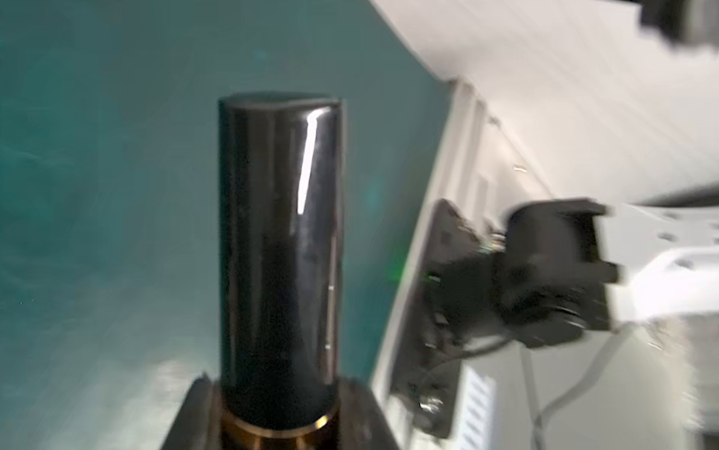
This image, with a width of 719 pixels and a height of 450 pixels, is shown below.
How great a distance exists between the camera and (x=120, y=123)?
0.293 metres

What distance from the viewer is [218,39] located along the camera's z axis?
0.370 metres

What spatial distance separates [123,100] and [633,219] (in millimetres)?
360

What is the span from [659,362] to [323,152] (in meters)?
0.918

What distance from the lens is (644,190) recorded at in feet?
2.470

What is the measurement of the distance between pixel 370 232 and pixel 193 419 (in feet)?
1.201

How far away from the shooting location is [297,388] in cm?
8.1

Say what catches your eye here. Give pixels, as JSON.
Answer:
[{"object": "gold band", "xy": [277, 439]}]

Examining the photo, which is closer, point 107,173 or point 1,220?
point 1,220

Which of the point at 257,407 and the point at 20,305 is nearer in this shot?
the point at 257,407

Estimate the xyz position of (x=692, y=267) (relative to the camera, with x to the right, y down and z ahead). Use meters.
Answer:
(0.208, 0.020, 0.369)

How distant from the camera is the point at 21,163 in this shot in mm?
244

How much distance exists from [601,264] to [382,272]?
159 mm

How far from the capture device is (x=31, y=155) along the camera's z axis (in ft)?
0.818

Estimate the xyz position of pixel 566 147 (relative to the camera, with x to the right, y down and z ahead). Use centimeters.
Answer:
(27.4, -10.5, 72.3)

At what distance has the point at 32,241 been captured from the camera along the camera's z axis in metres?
0.243

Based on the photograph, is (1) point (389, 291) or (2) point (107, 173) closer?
(2) point (107, 173)

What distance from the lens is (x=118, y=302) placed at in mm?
272
